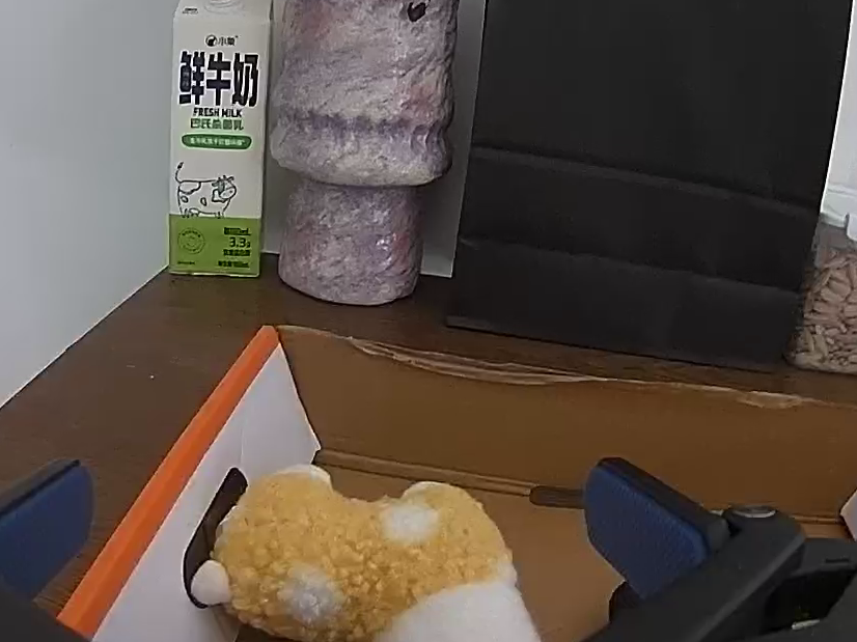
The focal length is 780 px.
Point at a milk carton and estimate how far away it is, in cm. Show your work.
Position in the image: (220, 131)
Edges: (170, 120), (264, 125)
Size in pixels = sqrt((264 - 170)**2 + (125 - 120)**2) = 94 px
True size ~ 7.2 cm
Depth = focal length * true size / size in pixels = 780 * 7.2 / 94 = 59.7 cm
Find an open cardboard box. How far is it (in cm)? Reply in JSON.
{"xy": [607, 421], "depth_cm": 34.5}
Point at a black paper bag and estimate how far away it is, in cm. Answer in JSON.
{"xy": [648, 120], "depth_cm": 48.6}
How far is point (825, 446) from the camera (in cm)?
32.6
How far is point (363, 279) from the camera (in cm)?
57.4
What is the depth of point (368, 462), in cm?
37.5
